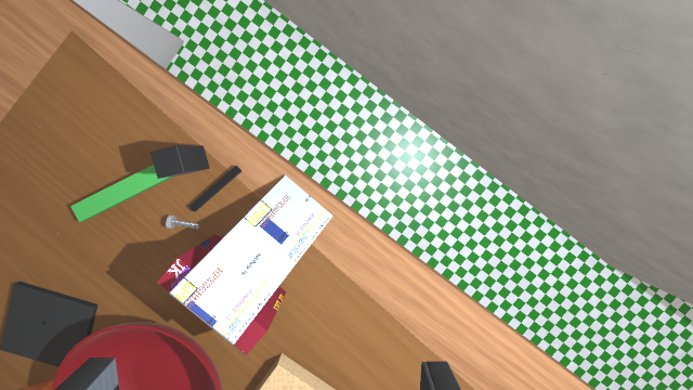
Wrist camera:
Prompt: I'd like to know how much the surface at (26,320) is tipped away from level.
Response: 0 degrees

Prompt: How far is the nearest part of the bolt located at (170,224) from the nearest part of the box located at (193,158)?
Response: 5 cm

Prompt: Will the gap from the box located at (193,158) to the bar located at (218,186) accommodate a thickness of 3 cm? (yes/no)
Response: no

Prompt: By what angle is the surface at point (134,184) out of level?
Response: 0 degrees

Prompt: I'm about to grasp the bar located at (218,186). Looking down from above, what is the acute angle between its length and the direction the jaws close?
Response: 41 degrees

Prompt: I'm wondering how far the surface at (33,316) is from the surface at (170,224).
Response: 20 cm

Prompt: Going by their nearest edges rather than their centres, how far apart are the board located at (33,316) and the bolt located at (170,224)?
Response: 13 cm

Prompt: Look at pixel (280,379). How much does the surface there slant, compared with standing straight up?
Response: 90 degrees

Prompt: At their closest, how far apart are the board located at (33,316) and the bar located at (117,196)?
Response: 9 cm

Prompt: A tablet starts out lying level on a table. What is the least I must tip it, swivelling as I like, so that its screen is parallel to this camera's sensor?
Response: 7 degrees

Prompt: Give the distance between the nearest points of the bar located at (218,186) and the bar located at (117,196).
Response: 4 cm

